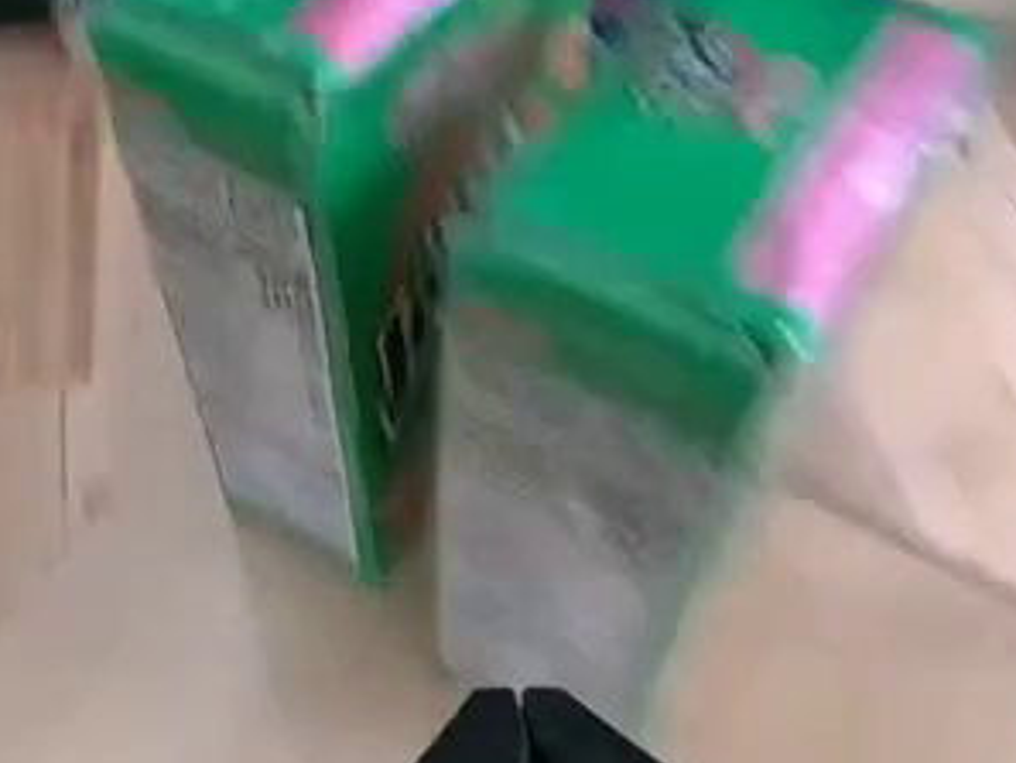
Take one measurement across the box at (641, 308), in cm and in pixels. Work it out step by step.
Real size ≈ 4.0 cm
Edge pixels: (469, 214), (787, 388)
Size in pixels = √((787 - 469)² + (388 - 214)²) = 362 px
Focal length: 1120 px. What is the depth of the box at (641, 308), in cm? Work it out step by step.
Depth = focal length · real size / size in pixels = 1120 · 4.0 / 362 = 12.4 cm
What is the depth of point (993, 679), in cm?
22.6
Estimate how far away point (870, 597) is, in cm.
23.7
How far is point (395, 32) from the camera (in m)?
0.146
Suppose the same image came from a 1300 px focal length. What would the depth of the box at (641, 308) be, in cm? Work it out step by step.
Depth = focal length · real size / size in pixels = 1300 · 4.0 / 362 = 14.4 cm
